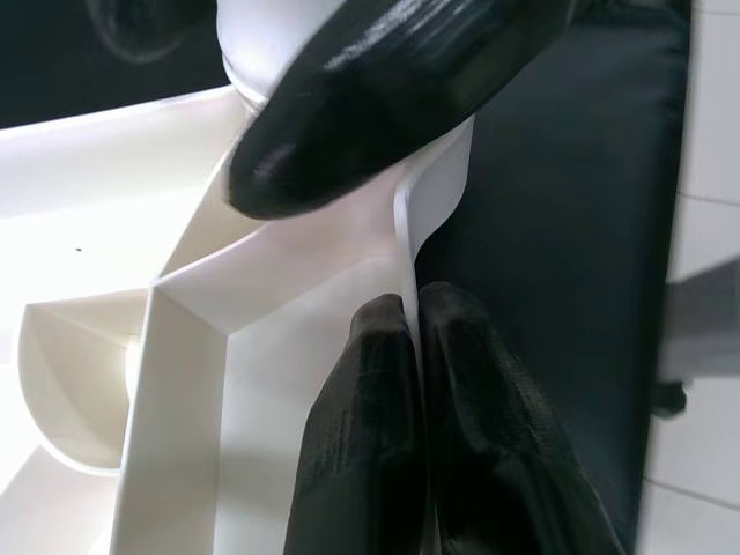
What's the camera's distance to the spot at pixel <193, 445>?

11.8 centimeters.

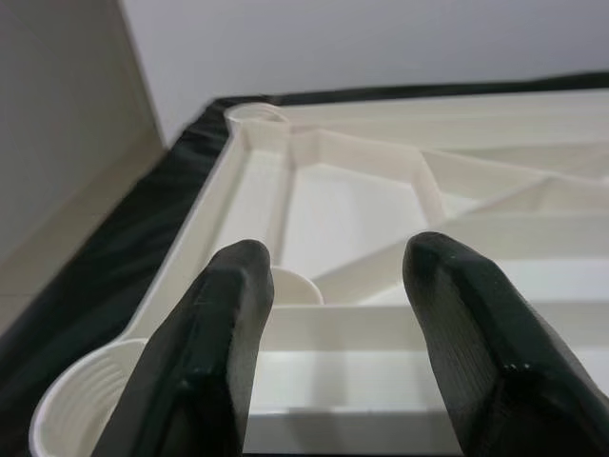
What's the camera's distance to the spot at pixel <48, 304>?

22.7 centimeters.

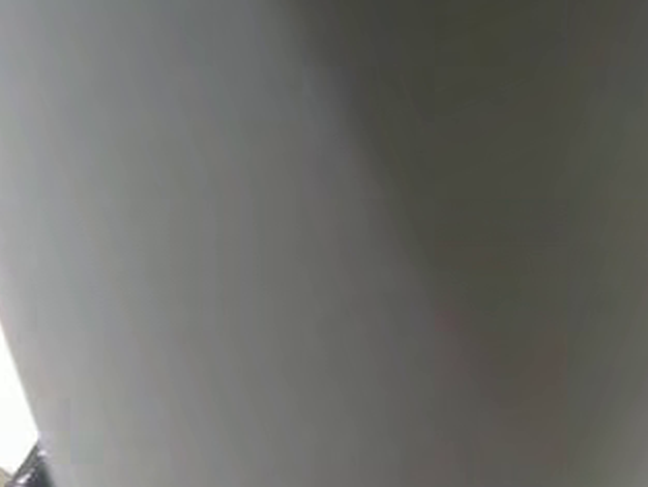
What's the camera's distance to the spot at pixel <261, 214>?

4.5 centimeters.

